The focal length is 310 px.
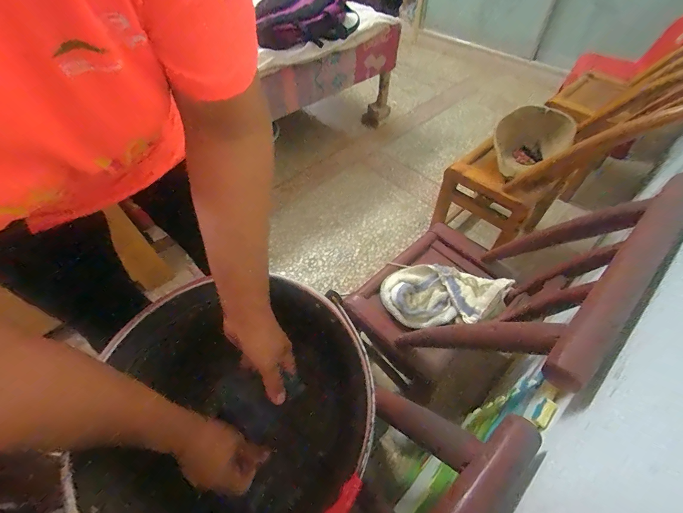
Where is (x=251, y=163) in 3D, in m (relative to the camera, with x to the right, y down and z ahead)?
(-0.094, -0.096, 0.320)

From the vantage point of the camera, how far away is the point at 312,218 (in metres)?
1.242

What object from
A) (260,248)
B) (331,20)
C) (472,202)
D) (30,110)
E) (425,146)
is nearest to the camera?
(30,110)

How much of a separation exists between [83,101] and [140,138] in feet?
0.212

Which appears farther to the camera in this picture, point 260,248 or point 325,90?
point 325,90

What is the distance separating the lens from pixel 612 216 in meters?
0.498

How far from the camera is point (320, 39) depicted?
1060 millimetres

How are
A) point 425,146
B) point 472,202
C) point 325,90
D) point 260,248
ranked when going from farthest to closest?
point 425,146 → point 325,90 → point 472,202 → point 260,248

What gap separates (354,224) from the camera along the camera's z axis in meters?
1.260

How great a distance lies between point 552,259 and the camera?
0.619 m

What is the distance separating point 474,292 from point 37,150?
0.695 meters

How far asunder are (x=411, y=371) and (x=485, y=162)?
2.137 ft

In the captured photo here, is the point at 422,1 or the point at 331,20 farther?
the point at 422,1

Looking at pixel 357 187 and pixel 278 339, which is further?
pixel 357 187

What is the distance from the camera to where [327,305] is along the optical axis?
41.9cm

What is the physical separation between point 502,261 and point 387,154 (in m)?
0.933

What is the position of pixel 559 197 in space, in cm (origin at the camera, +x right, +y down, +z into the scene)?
(92.4, -24.8, 130.8)

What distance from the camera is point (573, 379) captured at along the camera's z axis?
11.50 inches

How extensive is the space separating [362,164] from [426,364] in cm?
106.2

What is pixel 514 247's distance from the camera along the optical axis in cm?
69.4

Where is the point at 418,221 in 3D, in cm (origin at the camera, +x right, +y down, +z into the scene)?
(31.1, -14.1, 124.4)

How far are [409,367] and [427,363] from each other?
0.036 meters

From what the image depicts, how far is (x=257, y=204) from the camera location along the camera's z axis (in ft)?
1.123
